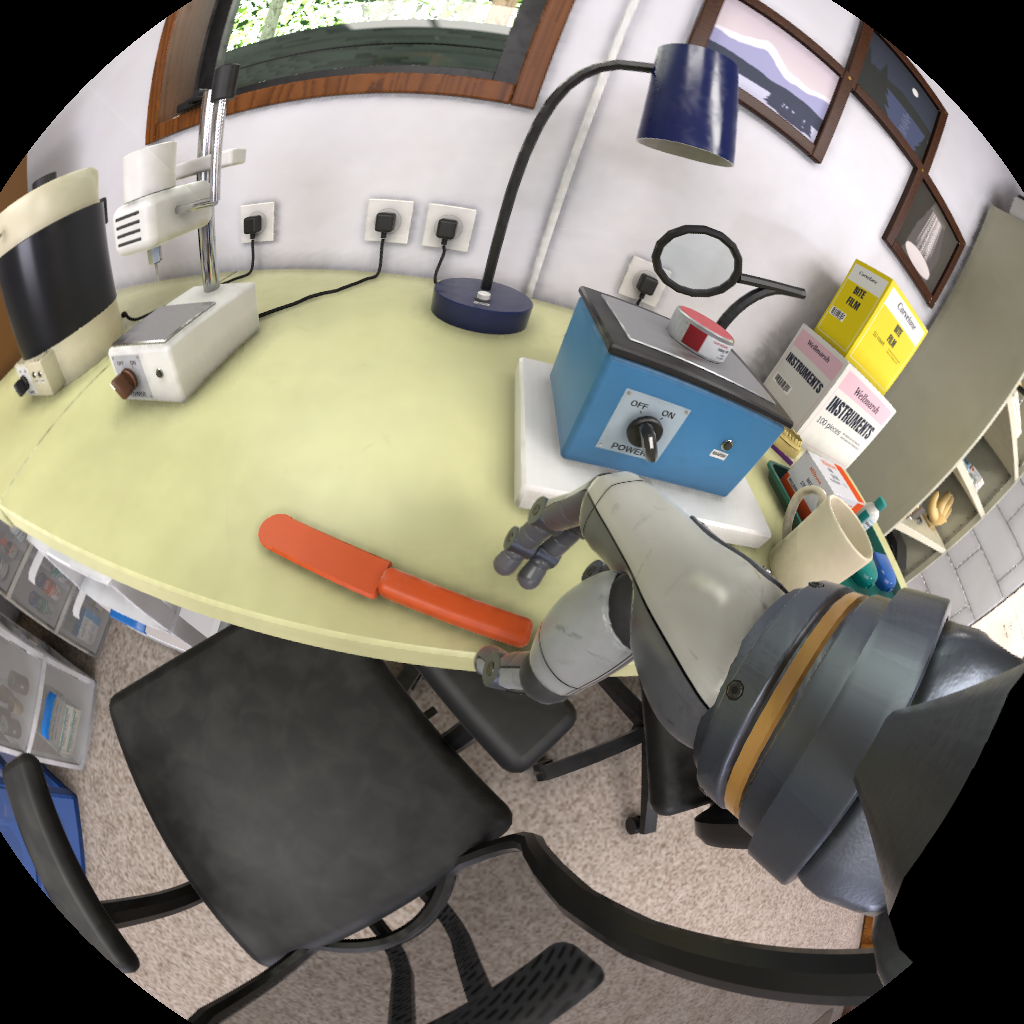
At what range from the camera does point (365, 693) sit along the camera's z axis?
402 mm

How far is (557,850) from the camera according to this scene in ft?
2.086

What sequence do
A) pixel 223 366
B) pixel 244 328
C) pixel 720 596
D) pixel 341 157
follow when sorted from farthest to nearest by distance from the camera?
pixel 341 157, pixel 244 328, pixel 223 366, pixel 720 596

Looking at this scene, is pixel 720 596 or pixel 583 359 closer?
pixel 720 596

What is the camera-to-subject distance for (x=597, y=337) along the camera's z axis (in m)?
0.233

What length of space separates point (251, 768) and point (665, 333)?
645 millimetres

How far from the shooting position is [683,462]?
11.03 inches

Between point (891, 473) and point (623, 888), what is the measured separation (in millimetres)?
1364

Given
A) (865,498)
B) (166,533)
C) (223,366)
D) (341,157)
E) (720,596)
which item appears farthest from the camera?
(865,498)

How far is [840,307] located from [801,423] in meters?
0.267

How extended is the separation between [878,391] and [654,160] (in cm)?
60.8

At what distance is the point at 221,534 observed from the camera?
0.195m

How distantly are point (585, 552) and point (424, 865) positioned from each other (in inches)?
16.70

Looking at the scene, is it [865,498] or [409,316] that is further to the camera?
[865,498]

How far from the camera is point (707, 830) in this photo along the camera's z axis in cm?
32.5

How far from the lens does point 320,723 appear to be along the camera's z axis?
359 millimetres

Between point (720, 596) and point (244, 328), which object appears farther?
point (244, 328)

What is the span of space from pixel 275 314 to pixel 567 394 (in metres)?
0.434

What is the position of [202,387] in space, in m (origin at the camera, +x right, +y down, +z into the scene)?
(-0.328, -0.132, 0.271)

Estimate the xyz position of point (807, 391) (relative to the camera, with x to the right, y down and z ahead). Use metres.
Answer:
(0.571, -0.233, 0.512)

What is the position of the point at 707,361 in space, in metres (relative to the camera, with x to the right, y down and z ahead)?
(0.153, -0.118, 0.239)

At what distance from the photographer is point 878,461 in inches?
26.15

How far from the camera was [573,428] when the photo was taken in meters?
0.261
